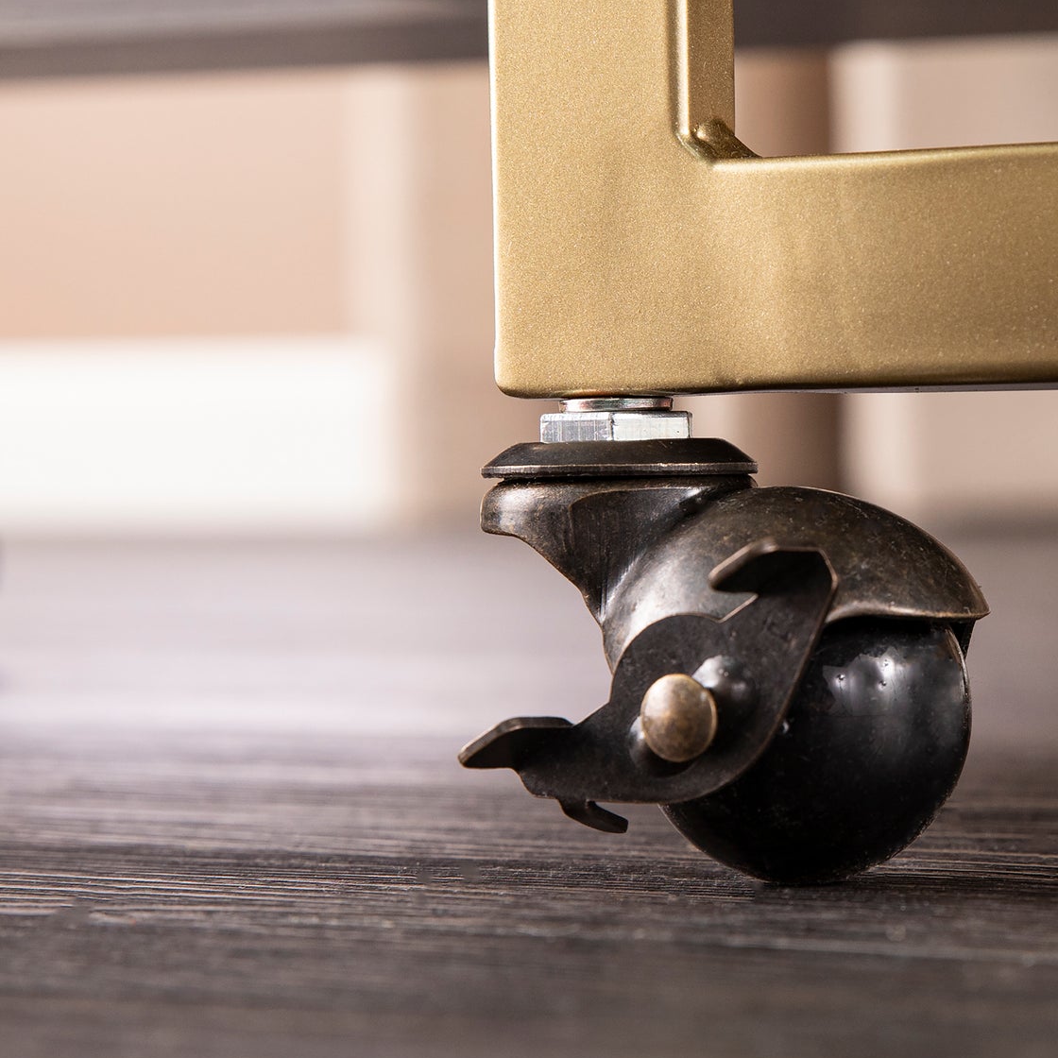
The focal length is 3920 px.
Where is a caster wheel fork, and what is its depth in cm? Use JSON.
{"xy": [743, 654], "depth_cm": 42.0}
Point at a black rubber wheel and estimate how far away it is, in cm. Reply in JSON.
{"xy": [848, 759], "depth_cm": 42.2}
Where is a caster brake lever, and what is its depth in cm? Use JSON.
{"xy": [680, 696], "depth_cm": 41.7}
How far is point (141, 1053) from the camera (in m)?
0.373
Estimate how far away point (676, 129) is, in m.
0.441
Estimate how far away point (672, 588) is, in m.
0.427
